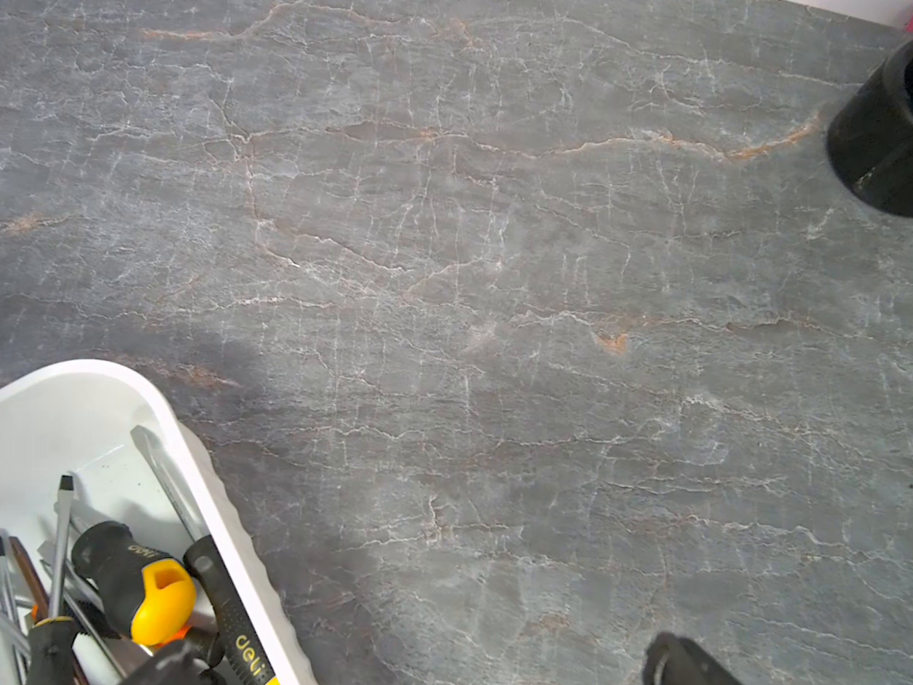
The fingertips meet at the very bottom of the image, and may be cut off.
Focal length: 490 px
Only counting the approach direction, the screwdriver at (248, 661) is forward of the fingertip plane by 7.3 cm.
To line up with the screwdriver at (248, 661), the gripper must shift left.
